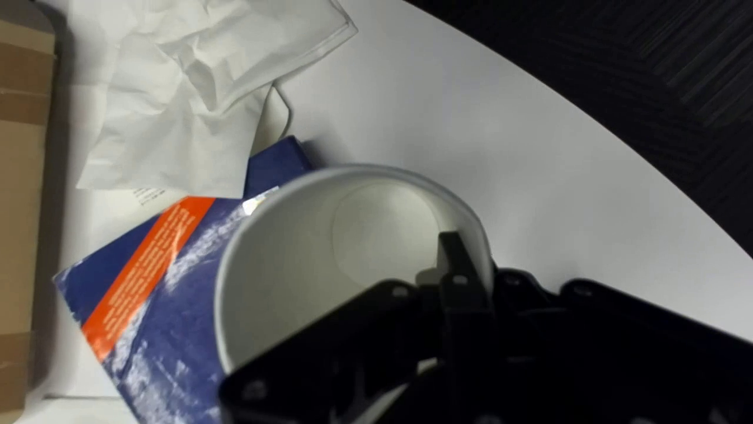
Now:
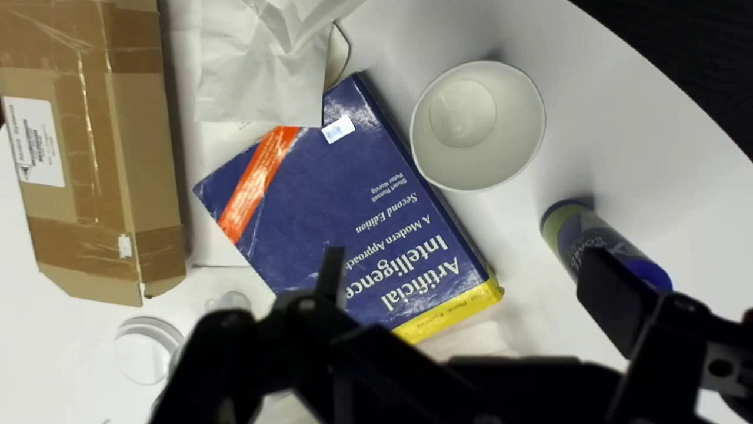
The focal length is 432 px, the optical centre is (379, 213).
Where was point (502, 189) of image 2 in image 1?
hidden
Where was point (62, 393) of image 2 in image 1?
out of view
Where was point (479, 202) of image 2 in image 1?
hidden
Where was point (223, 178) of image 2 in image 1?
[102, 263]
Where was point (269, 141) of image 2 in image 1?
[171, 216]
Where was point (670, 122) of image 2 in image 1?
[666, 219]
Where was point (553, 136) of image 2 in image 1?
[533, 230]
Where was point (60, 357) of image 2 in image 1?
out of view
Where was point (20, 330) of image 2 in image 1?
out of view
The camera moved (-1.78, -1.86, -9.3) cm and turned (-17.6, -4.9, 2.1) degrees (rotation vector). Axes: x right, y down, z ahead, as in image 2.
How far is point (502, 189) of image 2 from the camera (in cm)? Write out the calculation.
In image 1: hidden, so can't triangulate
Estimated depth: about 41.4 cm
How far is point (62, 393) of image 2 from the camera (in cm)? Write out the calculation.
In image 1: out of view, so can't triangulate
Estimated depth: about 54.8 cm
